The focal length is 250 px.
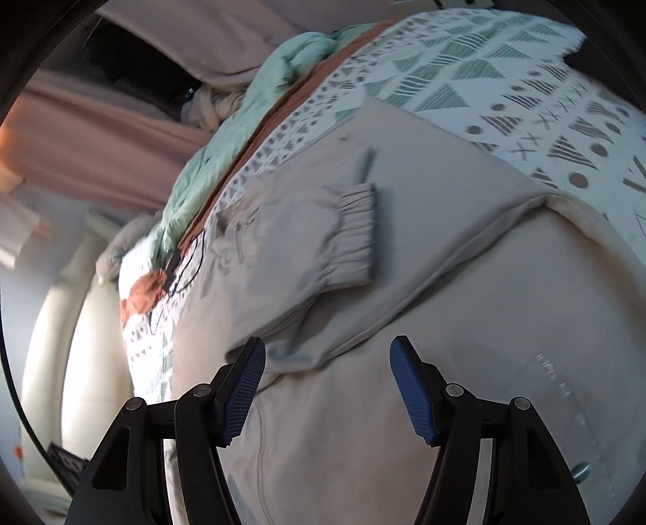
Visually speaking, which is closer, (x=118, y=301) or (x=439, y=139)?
(x=439, y=139)

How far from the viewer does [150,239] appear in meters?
0.929

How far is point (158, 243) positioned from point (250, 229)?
0.826 m

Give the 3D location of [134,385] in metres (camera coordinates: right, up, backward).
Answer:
(-0.803, -0.441, -0.738)

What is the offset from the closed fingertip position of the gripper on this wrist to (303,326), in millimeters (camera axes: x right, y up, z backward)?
(-21, -3, -82)

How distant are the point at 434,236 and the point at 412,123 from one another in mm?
161

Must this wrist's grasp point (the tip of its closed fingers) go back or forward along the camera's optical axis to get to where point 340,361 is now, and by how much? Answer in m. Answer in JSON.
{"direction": "forward", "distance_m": 0.055}

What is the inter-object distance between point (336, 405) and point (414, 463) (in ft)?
0.241

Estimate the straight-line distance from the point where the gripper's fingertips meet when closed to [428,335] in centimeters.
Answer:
6.6

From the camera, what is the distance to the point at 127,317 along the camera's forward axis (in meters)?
0.835

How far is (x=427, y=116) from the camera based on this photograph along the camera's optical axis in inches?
9.22

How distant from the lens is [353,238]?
7.94 inches

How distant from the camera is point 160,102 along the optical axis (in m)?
1.041

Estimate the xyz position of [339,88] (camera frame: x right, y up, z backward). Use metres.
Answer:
(0.025, 0.404, -0.416)

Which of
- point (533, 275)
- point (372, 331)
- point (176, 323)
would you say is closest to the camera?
point (533, 275)

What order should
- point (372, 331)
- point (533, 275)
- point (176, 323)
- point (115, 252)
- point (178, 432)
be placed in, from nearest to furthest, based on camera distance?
point (178, 432) → point (533, 275) → point (372, 331) → point (176, 323) → point (115, 252)

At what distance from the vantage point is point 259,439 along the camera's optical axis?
0.698ft

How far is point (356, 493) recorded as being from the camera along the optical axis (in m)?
0.126

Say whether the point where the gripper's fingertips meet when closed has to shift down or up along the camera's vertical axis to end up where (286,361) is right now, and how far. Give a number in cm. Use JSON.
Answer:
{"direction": "down", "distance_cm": 3.3}

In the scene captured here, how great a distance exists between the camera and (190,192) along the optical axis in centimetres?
91.6

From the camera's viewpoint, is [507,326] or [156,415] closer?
[156,415]

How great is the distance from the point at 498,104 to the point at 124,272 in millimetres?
1436

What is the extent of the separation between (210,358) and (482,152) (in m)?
0.432

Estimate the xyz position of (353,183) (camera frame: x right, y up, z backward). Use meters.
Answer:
(0.029, 0.108, -0.267)

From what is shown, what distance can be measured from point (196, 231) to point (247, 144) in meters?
0.326

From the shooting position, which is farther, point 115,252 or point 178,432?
point 115,252

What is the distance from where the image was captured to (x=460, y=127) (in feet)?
0.648
